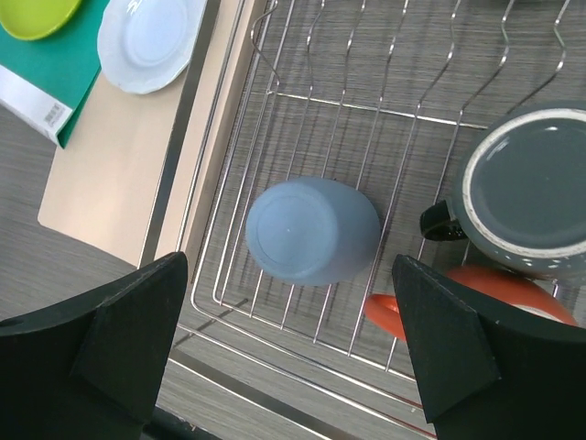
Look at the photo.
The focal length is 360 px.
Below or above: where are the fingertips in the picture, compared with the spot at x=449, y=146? In the picture, the fingertips are below the spot at x=449, y=146.
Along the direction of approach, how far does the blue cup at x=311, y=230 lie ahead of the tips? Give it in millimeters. Estimated 32 millimeters.
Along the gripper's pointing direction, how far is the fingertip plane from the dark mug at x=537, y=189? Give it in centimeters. Still 3.6 centimeters.
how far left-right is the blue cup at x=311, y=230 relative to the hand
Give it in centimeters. Probably 1.2 centimeters right.
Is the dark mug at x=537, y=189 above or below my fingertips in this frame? The dark mug at x=537, y=189 appears above the fingertips in the frame.
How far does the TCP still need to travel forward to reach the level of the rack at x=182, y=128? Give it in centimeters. 12.4 centimeters in the pointing direction.
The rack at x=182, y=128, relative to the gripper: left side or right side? Confirmed: left.
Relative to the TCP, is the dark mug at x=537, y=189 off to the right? yes
